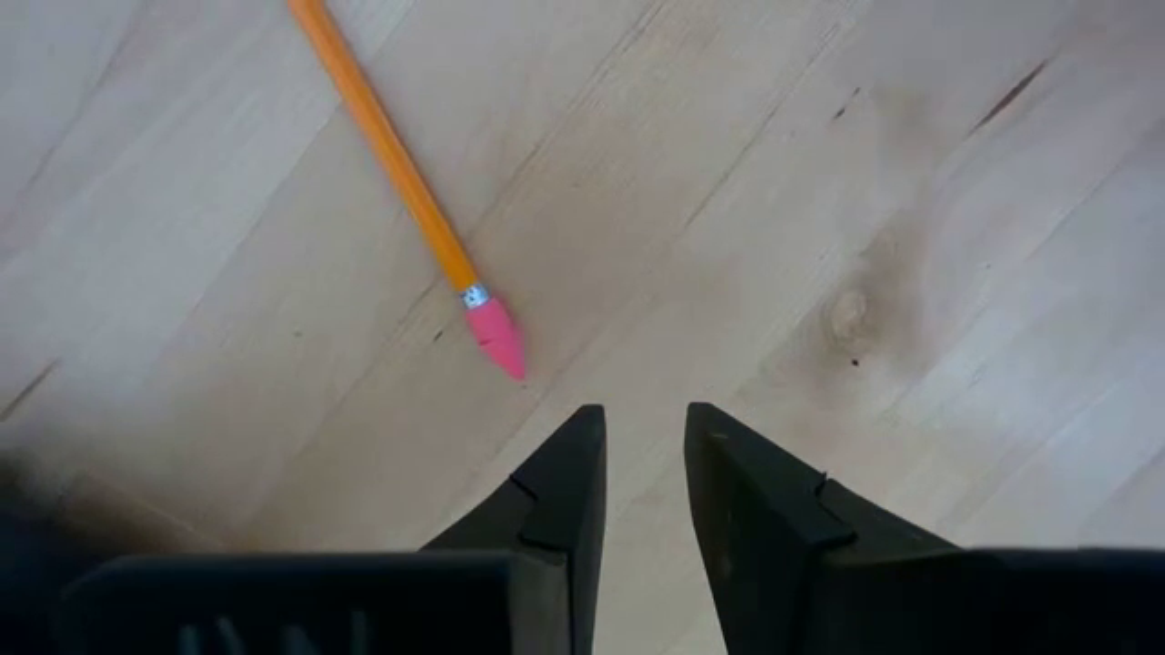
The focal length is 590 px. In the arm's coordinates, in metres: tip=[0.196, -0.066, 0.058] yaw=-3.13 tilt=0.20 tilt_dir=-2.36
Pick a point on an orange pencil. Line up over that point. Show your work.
Orange pencil: at (496, 330)
Spot straight below the gripper: (589, 350)
Offset right in the picture ≈ -0.028 m
Offset up in the picture ≈ 0.008 m
Picture right, in the arm's axes = (cos(yaw), sin(yaw)) = (cos(-3.13), sin(-3.13)) = (-1.000, -0.012)
Picture up, in the arm's axes = (-sin(yaw), cos(yaw)) = (0.012, -1.000)
Move = offset right × picture right + offset up × picture up = -0.028 × (-1.000, -0.012) + 0.008 × (0.012, -1.000) = (0.028, -0.008) m
New position = tip + move = (0.196, -0.066) + (0.028, -0.008) = (0.224, -0.074) m
Distance to move = √(0.028² + (-0.008)²) = 0.029 m
Lined up to begin with (within 0.02 m)? 0.029 ≥ 0.02, so no
